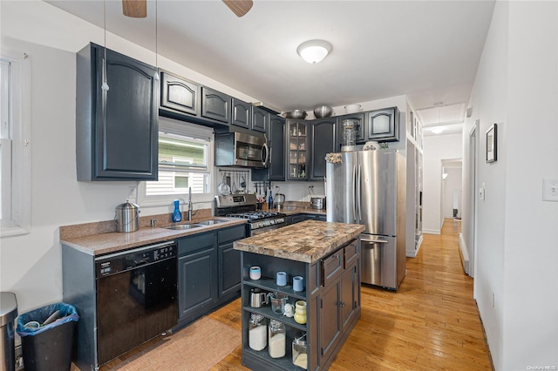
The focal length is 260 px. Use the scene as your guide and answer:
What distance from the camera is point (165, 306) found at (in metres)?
2.25

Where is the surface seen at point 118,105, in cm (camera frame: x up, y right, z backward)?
(69, -139, -221)

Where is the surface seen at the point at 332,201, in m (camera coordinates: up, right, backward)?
(-0.23, 0.77, -3.69)

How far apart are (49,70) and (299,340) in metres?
2.85

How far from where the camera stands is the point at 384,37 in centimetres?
249

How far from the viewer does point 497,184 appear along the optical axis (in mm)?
1861

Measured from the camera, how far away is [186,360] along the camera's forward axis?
79.3 inches

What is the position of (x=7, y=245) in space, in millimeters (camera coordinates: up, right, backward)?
(-436, -1985, -1868)

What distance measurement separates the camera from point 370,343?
220 cm

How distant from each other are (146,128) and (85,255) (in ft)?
3.94

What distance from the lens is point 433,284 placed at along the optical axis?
353cm

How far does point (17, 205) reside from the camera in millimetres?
1933

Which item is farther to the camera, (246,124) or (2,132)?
(246,124)

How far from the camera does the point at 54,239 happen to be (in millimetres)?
2088

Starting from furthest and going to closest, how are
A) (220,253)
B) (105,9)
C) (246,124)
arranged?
(246,124), (220,253), (105,9)

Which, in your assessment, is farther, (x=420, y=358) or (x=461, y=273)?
(x=461, y=273)

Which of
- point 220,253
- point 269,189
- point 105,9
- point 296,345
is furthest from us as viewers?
point 269,189

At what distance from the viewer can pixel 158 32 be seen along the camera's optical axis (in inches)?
96.0

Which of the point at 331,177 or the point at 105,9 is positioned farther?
the point at 331,177

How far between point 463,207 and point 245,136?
4.81 meters

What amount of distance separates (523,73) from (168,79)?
287cm

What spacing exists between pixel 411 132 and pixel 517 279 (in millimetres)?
3547

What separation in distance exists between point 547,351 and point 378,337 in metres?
1.11
